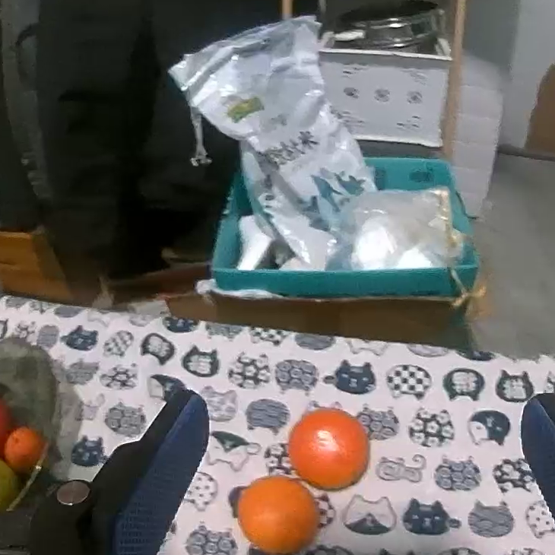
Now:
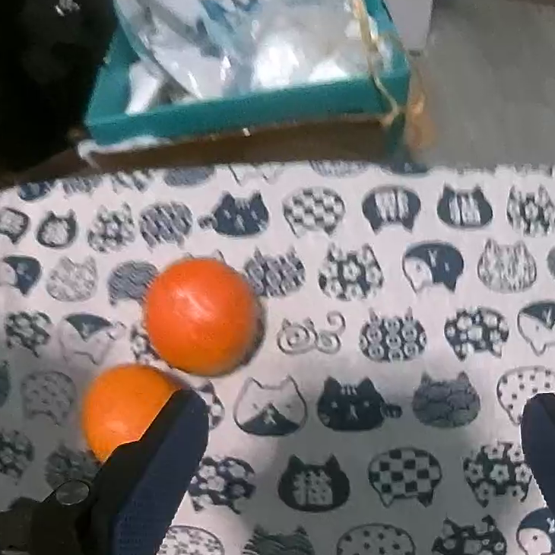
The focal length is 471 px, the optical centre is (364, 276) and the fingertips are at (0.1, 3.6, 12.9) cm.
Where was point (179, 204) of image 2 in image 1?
[308, 363]
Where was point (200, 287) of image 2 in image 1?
[335, 431]
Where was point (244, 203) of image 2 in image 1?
[358, 369]
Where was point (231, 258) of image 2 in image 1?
[347, 408]
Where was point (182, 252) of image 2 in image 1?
[308, 398]
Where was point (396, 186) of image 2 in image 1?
[468, 369]
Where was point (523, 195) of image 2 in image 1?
out of view
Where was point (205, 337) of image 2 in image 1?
[337, 465]
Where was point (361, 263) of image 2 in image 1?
[439, 422]
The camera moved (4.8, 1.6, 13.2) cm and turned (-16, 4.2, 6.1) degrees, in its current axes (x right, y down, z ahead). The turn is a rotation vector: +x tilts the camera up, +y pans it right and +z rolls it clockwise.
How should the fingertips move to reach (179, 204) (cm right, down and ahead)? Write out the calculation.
Match in image 1: (308, 363)
Lens distortion: too large to triangulate
Depth by eye ≈ 31.2 cm
Right of the camera ≈ -13.1 cm
Down from the camera ≈ -5.1 cm
Offset = (right, down, depth) − fingertips = (-13.1, -5.1, 31.2) − (0.1, 3.6, 12.9) = (-13.2, -8.7, 18.3) cm
Between the fingers? no
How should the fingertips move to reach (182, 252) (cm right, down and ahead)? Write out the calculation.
Match in image 1: (308, 398)
Lens distortion: too large to triangulate
Depth by eye ≈ 30.7 cm
Right of the camera ≈ -12.6 cm
Down from the camera ≈ -1.7 cm
Offset = (right, down, depth) − fingertips = (-12.6, -1.7, 30.7) − (0.1, 3.6, 12.9) = (-12.7, -5.3, 17.8) cm
Between the fingers? no
